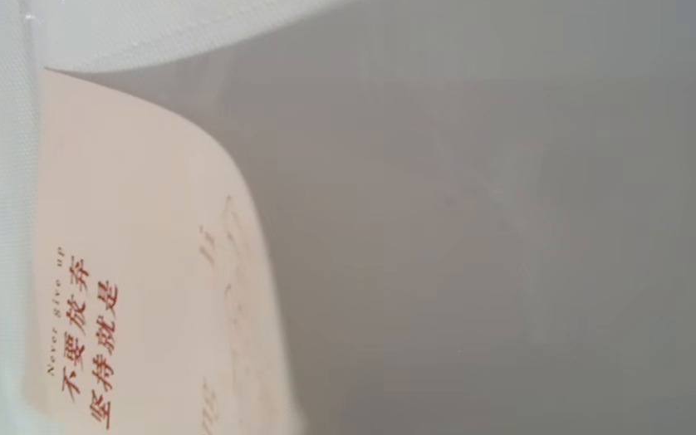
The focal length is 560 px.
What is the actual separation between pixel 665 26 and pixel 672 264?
36 millimetres

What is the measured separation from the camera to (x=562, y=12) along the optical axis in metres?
0.111

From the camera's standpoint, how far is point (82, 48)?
150 mm

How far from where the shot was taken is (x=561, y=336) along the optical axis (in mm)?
114

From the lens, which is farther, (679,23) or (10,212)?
(10,212)

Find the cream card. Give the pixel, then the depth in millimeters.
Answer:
(134, 282), 135 millimeters

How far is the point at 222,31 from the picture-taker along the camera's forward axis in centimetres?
13.3

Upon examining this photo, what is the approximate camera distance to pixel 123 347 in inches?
5.43

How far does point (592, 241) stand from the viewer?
0.113m

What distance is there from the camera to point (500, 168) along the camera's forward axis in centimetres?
11.6

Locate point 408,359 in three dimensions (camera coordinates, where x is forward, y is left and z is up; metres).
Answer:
(0.120, -0.010, -0.026)

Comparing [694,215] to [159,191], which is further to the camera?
[159,191]

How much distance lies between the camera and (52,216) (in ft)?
0.496

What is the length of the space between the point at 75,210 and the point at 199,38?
0.058m

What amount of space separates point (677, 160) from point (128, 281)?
0.371ft

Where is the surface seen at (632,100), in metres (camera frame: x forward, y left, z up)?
(0.110, -0.045, 0.019)

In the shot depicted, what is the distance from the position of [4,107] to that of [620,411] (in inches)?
6.99

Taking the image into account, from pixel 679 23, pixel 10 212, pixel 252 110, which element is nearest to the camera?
pixel 679 23
